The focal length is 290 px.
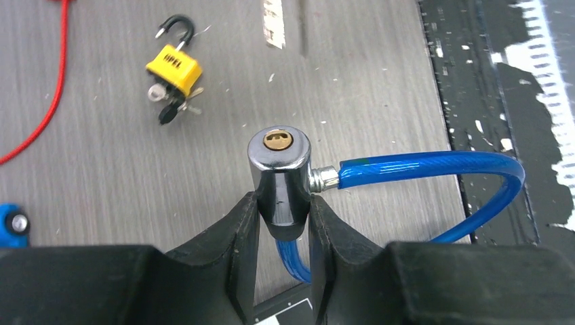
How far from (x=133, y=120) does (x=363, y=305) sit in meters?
0.344

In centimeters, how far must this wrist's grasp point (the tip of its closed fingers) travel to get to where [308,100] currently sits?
19.6

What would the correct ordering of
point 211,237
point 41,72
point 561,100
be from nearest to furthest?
point 211,237
point 561,100
point 41,72

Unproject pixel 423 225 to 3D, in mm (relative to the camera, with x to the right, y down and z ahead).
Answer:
(143, 66, 306)

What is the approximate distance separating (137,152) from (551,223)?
44.4 cm

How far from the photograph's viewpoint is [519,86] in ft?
1.027

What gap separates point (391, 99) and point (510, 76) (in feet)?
0.428

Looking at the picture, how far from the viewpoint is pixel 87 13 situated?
0.343m

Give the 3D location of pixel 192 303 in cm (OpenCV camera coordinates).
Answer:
(-1.7, 2.5, 5.2)

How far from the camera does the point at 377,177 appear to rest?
131 mm

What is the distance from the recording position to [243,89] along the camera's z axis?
1.073ft

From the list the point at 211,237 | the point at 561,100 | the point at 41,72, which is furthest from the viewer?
the point at 41,72

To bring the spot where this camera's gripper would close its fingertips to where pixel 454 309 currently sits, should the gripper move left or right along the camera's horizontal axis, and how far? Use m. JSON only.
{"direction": "right", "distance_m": 0.020}

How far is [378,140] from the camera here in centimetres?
31.6

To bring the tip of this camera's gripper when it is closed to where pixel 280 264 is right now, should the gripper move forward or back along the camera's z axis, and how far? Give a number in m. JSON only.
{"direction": "forward", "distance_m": 0.158}

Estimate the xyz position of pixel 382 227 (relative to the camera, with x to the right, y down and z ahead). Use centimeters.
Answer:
(9.9, 6.8, 30.7)

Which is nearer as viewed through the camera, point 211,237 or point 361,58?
point 211,237

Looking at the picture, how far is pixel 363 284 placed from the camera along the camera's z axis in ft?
0.158

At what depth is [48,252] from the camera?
3.4 cm

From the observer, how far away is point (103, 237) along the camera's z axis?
317 mm

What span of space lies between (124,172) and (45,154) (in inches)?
3.76

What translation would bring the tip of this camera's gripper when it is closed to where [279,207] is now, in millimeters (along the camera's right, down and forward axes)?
(0, 0, -27)

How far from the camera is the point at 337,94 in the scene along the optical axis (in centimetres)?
32.2

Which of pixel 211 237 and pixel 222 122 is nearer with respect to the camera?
pixel 211 237

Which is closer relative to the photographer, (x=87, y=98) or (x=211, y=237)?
(x=211, y=237)

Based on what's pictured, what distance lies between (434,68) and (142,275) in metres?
0.358

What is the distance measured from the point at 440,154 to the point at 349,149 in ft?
0.571
